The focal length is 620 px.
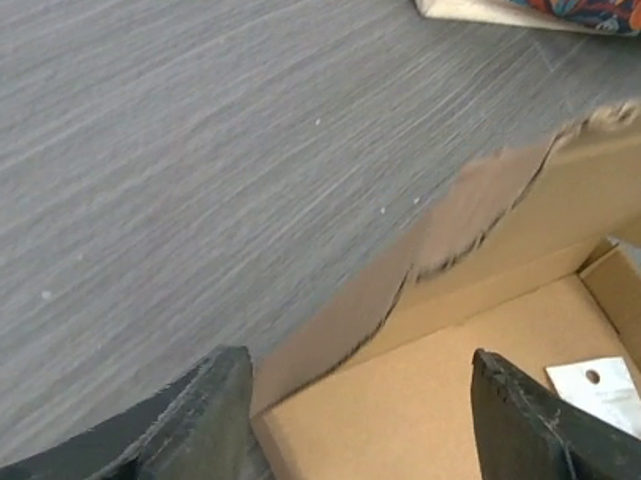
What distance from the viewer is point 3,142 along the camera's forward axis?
262 millimetres

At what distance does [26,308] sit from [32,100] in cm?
9.7

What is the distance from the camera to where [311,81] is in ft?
1.101

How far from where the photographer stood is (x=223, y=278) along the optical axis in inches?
10.26

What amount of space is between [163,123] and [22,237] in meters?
0.081

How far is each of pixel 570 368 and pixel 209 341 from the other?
0.565 ft

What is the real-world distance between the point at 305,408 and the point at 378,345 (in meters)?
0.040

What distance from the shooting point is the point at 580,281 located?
12.68 inches

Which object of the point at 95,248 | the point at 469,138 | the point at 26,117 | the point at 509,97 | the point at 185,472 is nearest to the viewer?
the point at 185,472

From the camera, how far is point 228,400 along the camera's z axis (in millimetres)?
129

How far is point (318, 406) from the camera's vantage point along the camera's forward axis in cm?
24.4

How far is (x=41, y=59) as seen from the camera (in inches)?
11.38

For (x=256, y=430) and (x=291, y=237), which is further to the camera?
(x=291, y=237)

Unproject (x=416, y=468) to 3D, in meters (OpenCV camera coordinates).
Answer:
(0.039, 0.092, 0.242)

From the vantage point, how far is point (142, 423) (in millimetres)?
95

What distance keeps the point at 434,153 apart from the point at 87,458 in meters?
0.283

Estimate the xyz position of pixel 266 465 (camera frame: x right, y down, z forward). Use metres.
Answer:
(-0.020, 0.083, 0.226)

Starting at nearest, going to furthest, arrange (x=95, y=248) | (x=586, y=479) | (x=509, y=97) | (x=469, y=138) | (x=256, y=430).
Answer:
(x=586, y=479)
(x=256, y=430)
(x=95, y=248)
(x=469, y=138)
(x=509, y=97)

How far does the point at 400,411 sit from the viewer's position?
25.3cm

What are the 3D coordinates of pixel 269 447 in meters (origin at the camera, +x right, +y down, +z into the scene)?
(-0.018, 0.075, 0.221)

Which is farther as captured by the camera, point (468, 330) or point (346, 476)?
point (468, 330)

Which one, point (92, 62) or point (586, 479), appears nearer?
point (586, 479)

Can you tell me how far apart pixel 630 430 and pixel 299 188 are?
0.197 metres
